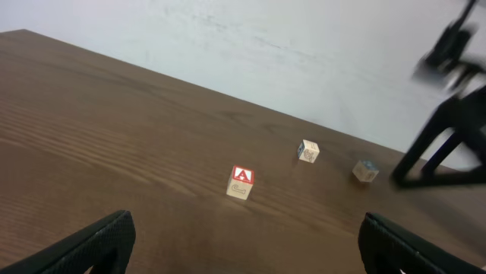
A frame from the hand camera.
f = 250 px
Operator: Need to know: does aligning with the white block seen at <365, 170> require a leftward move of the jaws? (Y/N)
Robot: N.
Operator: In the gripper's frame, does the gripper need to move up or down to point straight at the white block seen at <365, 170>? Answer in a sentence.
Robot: Go down.
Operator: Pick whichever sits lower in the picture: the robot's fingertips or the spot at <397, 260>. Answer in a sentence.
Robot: The spot at <397, 260> is lower in the picture.
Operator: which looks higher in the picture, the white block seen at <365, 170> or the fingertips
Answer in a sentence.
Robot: The white block seen at <365, 170> is higher in the picture.
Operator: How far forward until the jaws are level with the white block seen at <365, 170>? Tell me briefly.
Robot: Roughly 319 mm.
